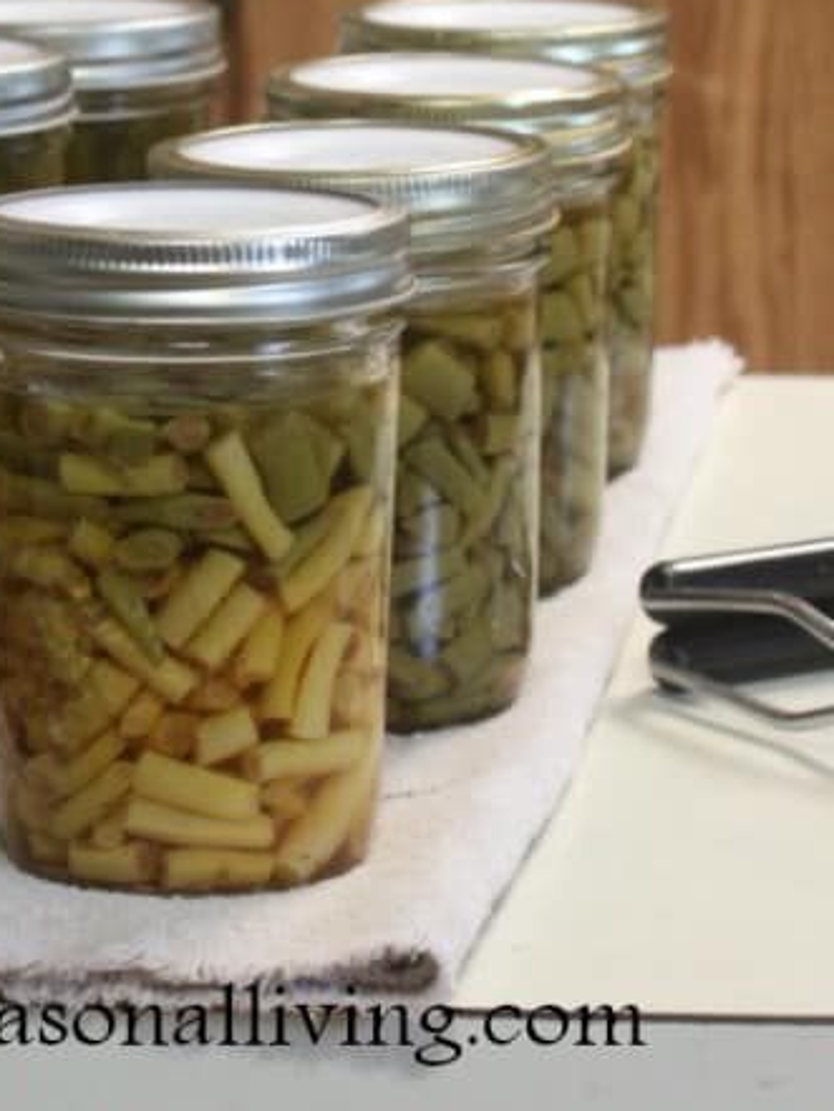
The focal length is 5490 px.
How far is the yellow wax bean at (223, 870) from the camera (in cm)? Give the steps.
Endpoints: (162, 873), (270, 873)
Physical size ≈ 2.1 cm
Apparent size = 270 - 162 = 108 px
Depth = focal length · physical size / apparent size = 5490 · 2.1 / 108 = 106.8 cm
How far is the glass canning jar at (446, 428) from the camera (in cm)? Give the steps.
Endpoints: (239, 124), (493, 716)
Physical size ≈ 13.7 cm
Apparent size = √((493 - 239)² + (716 - 124)²) = 644 px
Depth = focal length · physical size / apparent size = 5490 · 13.7 / 644 = 116.8 cm
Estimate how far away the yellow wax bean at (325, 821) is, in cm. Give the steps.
Endpoints: (380, 758), (291, 885)
Physical size ≈ 3.0 cm
Apparent size = √((380 - 291)² + (885 - 758)²) = 155 px
Depth = focal length · physical size / apparent size = 5490 · 3.0 / 155 = 106.3 cm
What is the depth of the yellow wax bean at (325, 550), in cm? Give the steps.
Endpoints: (370, 491), (291, 612)
Physical size ≈ 2.8 cm
Apparent size = √((370 - 291)² + (612 - 491)²) = 145 px
Depth = focal length · physical size / apparent size = 5490 · 2.8 / 145 = 106.0 cm
